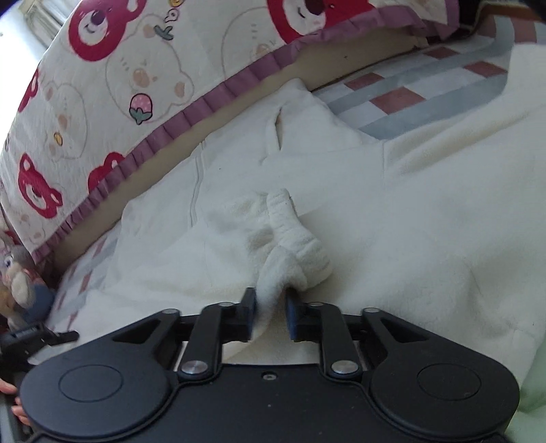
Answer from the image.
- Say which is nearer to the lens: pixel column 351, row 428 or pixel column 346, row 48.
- pixel column 351, row 428
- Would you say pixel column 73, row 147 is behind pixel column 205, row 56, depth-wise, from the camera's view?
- yes
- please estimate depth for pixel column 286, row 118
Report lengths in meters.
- 0.376 metres
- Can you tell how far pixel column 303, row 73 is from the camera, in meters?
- 0.430 metres
